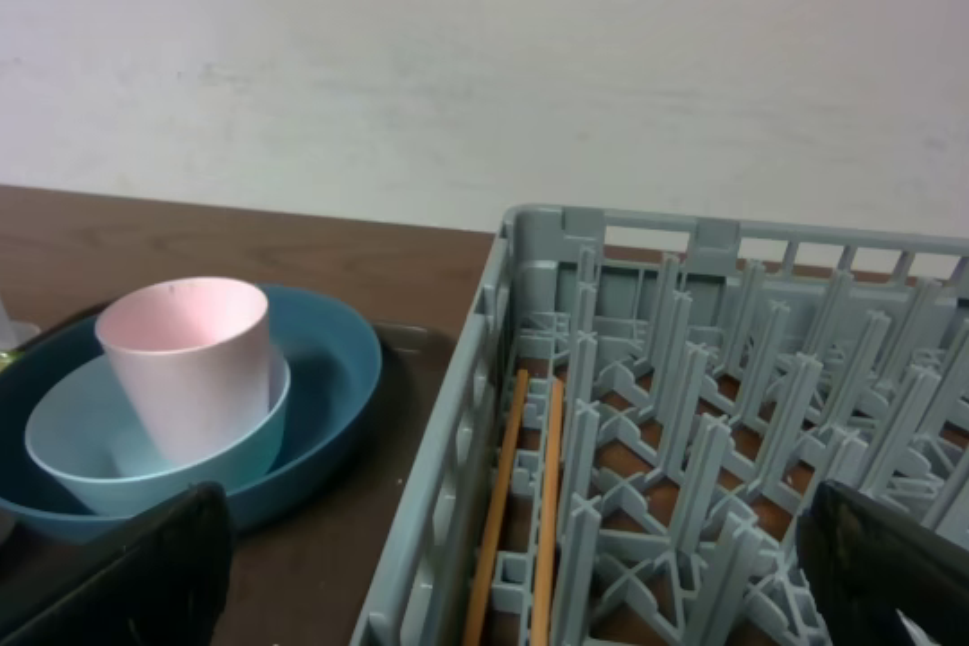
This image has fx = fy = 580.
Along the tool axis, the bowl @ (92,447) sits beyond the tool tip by 16.5 cm.
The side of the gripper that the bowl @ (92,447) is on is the left.
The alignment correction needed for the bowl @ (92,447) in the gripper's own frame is 21.1 cm to the left and 10.8 cm down.
